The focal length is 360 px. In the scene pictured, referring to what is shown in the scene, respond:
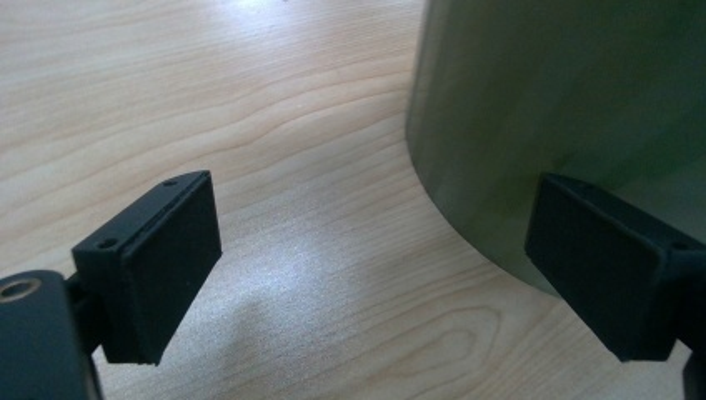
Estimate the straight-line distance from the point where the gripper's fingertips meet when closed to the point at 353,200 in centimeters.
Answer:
4.7

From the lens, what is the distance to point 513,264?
5.45 inches

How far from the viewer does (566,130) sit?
8.3 centimetres

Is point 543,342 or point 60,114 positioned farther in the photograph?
point 60,114

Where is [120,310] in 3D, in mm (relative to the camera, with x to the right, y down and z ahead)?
(-41, 20, 63)

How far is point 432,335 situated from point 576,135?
82mm

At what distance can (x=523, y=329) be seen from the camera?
5.25 inches

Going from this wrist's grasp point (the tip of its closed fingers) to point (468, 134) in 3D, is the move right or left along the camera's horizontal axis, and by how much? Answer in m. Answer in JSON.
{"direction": "right", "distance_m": 0.033}

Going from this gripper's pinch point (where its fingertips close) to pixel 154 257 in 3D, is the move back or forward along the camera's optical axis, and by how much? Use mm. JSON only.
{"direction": "back", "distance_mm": 38}

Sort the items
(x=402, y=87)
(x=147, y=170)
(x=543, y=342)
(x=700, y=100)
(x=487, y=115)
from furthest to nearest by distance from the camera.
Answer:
1. (x=402, y=87)
2. (x=147, y=170)
3. (x=543, y=342)
4. (x=487, y=115)
5. (x=700, y=100)

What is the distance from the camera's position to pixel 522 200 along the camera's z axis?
3.91 inches

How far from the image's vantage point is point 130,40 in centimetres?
19.1

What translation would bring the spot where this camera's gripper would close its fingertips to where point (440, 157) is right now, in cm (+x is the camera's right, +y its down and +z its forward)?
(2.9, -1.2, 3.1)

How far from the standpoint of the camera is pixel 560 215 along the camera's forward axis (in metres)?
0.085

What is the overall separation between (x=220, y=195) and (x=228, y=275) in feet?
0.116

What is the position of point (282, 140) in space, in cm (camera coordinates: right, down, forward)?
(-3.3, -2.7, 16.7)

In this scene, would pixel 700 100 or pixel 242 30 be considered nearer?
pixel 700 100

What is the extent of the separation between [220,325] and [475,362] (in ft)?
0.295

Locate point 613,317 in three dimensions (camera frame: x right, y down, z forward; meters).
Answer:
(0.052, 0.024, 0.072)

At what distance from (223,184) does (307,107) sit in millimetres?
56

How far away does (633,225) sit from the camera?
0.069 m

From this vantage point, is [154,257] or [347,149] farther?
[347,149]

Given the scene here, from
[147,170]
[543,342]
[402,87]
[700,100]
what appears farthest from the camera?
[402,87]

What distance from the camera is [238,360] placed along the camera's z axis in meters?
0.120

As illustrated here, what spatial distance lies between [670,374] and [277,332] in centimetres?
14.2

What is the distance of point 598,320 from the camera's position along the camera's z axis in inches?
2.97

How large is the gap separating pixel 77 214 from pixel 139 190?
2.3 cm
